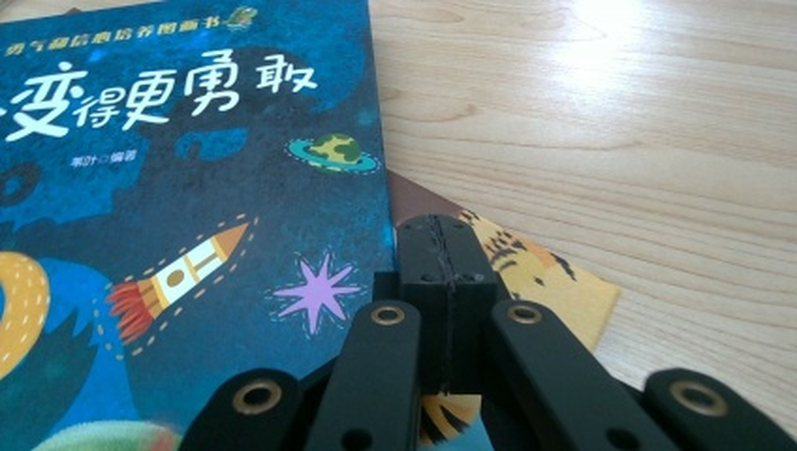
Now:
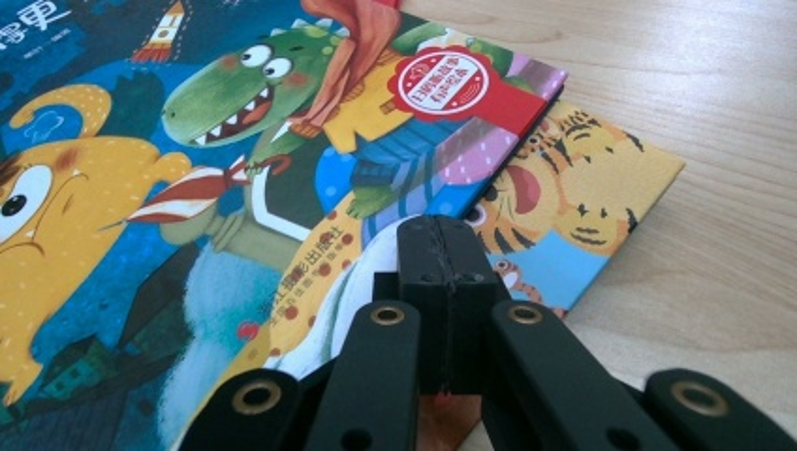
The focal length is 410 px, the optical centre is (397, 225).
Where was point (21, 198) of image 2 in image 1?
out of view
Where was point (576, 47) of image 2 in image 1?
[490, 124]
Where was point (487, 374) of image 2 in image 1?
on the gripper
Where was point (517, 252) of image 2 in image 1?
[450, 441]
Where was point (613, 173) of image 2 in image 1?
hidden
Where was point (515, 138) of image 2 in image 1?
hidden
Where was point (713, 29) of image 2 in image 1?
[624, 93]
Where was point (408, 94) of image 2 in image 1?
hidden
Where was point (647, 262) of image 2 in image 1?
hidden
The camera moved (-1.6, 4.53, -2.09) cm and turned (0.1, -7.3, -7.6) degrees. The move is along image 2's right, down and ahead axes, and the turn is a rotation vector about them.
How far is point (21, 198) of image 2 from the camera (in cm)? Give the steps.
Same point in image 1: out of view, so can't triangulate
Depth by eye ≈ 13.8 cm
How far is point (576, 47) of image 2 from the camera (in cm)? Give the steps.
Same point in image 1: (490, 124)
Lens distortion: small
Corrected for the turn = (490, 124) rotated by (-0.1, 7.3, 7.6) degrees = (560, 138)
Disparity in y = 138 - 47 = 91 px
Pixels from centre = 138 - 225 = -87 px
Depth = (focal length × move down - pixels from centre × move ahead) / disparity = (410 × 4.53 - (-87) × (-2.09)) / 91 = (1857.3 - 181.83) / 91 = 1675.47 / 91 = 18.4 cm
